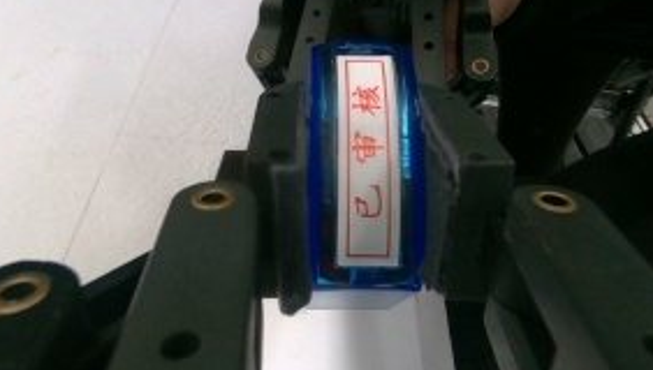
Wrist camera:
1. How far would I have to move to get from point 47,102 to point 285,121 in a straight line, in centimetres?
approx 29.7 cm
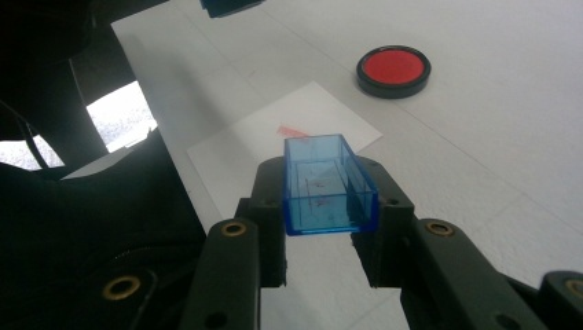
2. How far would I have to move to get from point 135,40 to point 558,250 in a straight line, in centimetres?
approx 52.0 cm
